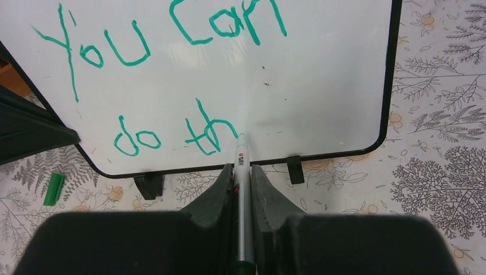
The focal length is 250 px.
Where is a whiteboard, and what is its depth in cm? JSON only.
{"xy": [149, 70], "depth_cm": 19.6}
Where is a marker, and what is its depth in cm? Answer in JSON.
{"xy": [245, 262], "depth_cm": 8.1}
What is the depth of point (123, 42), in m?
0.185
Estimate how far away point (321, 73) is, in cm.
18.3
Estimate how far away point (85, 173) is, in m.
0.315
